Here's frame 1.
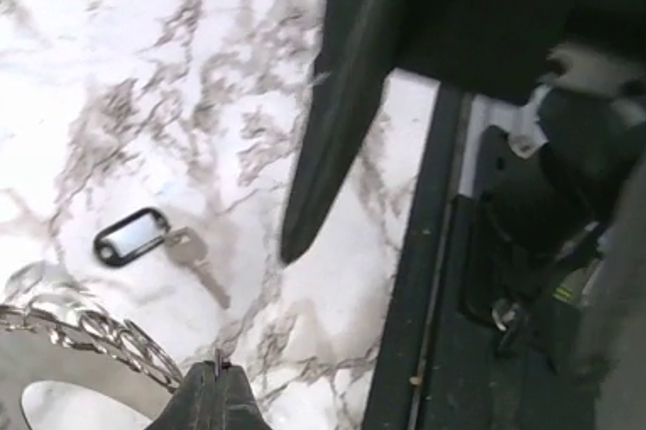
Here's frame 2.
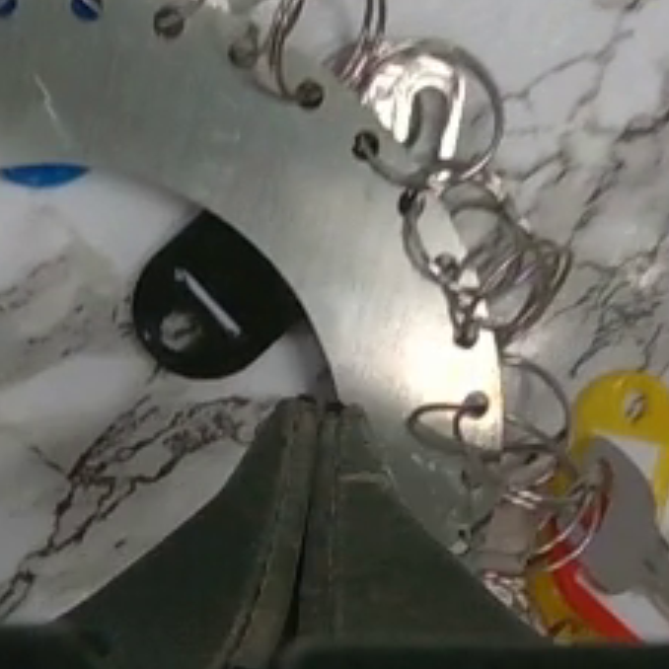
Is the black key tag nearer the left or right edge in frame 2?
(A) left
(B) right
(A) left
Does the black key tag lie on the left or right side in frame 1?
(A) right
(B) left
(B) left
